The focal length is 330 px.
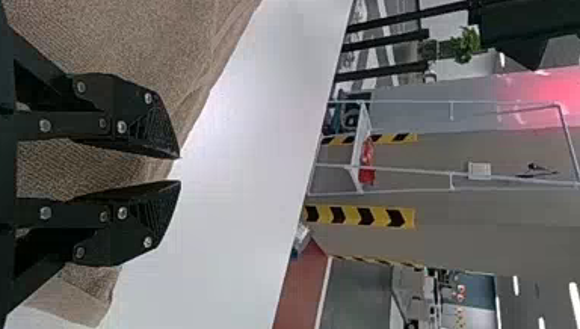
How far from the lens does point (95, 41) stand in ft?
0.65

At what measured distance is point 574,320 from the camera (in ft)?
16.42

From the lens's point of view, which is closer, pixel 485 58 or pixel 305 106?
pixel 305 106

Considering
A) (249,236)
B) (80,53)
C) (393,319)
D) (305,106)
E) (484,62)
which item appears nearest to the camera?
(80,53)

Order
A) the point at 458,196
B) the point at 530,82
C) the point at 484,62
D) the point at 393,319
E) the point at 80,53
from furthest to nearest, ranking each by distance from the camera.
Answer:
the point at 484,62 → the point at 393,319 → the point at 530,82 → the point at 458,196 → the point at 80,53

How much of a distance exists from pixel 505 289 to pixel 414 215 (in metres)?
9.91

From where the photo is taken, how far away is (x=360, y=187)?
2124 millimetres

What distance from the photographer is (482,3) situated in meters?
1.77

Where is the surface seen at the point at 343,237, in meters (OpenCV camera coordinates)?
(0.402, 0.550, 2.450)

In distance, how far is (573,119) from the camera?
6.640 feet

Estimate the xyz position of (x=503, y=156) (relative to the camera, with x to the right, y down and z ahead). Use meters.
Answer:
(1.324, -0.051, 2.013)

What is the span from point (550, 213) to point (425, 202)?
626mm

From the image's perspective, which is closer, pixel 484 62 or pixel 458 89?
pixel 458 89

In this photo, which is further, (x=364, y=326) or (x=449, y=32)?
(x=449, y=32)

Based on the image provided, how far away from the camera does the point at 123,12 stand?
21.7cm

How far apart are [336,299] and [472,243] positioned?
158.8cm

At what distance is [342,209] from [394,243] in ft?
1.58

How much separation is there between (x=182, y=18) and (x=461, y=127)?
235.9 cm

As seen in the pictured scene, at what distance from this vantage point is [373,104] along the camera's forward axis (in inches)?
101.66

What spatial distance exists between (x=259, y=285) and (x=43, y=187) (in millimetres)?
264

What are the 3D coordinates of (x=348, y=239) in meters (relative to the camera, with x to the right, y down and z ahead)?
(0.436, 0.560, 2.447)

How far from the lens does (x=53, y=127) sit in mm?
127

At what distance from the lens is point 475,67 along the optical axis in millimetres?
9042
